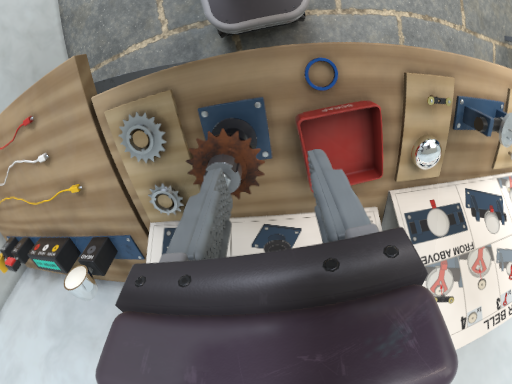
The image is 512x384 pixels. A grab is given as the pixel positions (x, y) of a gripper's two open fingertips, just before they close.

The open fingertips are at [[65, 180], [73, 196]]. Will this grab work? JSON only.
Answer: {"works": true}

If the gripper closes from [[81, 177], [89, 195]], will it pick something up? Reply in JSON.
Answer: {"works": false, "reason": "slips"}

